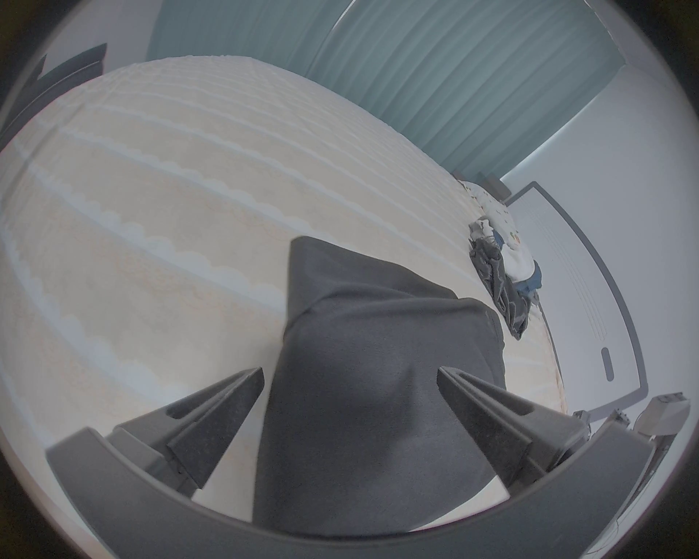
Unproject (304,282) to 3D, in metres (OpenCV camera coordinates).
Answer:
(-0.030, 0.002, 0.127)

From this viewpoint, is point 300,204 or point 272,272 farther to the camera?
point 300,204

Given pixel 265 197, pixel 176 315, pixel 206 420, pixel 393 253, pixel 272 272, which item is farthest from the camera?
pixel 393 253

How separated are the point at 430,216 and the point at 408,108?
4.107 feet

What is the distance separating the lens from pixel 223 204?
0.134 meters

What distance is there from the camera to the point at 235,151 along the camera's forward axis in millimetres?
169

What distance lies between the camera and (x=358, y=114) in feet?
2.040

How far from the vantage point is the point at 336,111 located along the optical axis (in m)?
0.471

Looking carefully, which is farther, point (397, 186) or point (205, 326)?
point (397, 186)

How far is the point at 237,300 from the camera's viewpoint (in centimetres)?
10.9

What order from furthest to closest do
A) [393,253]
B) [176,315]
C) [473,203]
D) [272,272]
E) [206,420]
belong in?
[473,203], [393,253], [272,272], [176,315], [206,420]

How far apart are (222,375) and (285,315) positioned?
0.176ft

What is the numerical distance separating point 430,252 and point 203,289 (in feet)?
0.943

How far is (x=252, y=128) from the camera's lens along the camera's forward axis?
0.677ft

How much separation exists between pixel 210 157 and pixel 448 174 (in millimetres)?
1267

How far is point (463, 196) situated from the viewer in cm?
81.2

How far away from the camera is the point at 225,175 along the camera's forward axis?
0.147m

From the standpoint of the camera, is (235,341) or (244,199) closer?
(235,341)

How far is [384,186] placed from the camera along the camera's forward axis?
1.035ft

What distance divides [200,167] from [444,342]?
283 millimetres

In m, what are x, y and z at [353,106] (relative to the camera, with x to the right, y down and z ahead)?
(0.024, -0.831, 0.709)

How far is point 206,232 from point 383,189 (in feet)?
0.903

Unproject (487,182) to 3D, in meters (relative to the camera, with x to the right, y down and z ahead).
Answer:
(1.175, -0.824, 1.267)
